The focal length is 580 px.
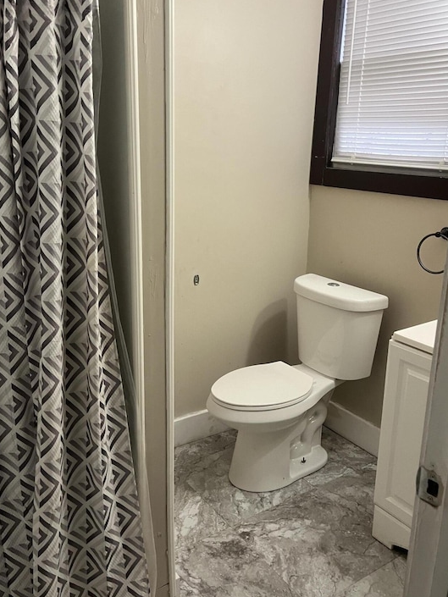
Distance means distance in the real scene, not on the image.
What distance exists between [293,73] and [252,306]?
1.08 m

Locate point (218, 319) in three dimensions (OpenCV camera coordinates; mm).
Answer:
(-28, 96, 2658)

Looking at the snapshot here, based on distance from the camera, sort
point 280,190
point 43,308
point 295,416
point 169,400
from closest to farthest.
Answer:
point 43,308 < point 169,400 < point 295,416 < point 280,190

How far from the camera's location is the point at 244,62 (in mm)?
2420

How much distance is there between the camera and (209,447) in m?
2.68

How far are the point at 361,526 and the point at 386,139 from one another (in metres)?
1.53

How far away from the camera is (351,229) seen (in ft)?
8.52

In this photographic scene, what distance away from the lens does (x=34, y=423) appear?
146 cm

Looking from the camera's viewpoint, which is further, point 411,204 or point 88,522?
point 411,204

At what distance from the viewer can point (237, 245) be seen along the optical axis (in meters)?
2.62

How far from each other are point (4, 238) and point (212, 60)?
1.39 m

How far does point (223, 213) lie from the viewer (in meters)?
2.54

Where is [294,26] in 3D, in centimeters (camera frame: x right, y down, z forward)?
(31, -119, 250)

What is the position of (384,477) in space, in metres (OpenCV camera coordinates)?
(0.55, 0.62, 2.04)

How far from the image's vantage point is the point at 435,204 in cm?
223

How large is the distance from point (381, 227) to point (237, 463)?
116cm

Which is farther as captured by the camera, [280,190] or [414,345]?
[280,190]

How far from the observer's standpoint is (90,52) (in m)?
1.29

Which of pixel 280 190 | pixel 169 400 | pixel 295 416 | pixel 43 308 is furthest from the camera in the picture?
pixel 280 190

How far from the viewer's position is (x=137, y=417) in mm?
1586

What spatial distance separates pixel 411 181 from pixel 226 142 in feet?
2.54

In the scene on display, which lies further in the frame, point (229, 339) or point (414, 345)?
point (229, 339)

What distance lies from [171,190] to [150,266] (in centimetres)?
21
